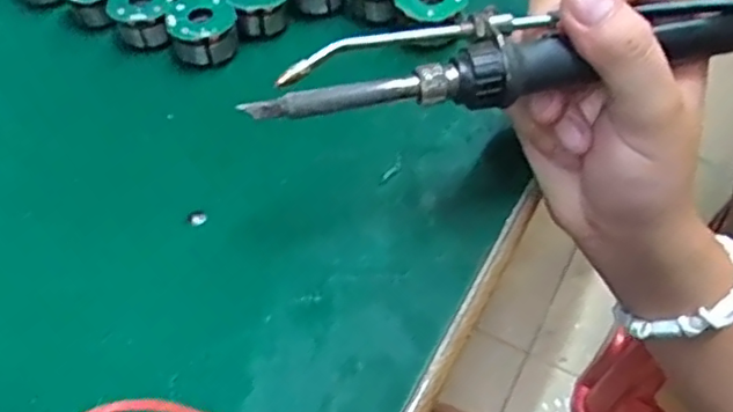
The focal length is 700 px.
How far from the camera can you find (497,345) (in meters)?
1.105

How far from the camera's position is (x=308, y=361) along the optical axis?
0.240 meters

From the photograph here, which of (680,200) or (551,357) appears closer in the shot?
(680,200)

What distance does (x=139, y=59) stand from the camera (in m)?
0.338

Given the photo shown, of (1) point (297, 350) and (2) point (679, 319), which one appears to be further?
(2) point (679, 319)

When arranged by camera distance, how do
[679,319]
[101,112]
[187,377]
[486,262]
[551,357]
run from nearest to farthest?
[187,377] < [486,262] < [679,319] < [101,112] < [551,357]

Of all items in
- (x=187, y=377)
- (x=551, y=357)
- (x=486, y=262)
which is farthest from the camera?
(x=551, y=357)

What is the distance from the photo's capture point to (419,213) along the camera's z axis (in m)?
0.278

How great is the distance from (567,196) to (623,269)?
0.128 feet

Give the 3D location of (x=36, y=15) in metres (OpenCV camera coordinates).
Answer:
(-0.170, -0.098, 0.358)

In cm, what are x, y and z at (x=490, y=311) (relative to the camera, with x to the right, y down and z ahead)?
(19.1, 16.4, 108.4)

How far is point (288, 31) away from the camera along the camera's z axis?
35.2 cm

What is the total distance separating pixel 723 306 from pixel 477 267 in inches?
4.05

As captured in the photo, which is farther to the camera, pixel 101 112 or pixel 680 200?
pixel 101 112

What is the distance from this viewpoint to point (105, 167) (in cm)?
30.8

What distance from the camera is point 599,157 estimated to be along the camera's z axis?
24.2cm

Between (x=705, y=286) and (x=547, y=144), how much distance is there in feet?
0.287

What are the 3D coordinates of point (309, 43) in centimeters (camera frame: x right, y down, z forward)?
(-2.8, -8.0, 34.7)

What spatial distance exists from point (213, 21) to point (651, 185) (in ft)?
0.664

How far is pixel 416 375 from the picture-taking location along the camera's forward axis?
0.772 feet

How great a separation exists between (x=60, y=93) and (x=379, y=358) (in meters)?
0.208

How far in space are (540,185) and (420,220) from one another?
0.164 ft

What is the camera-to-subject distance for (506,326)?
108.1 cm
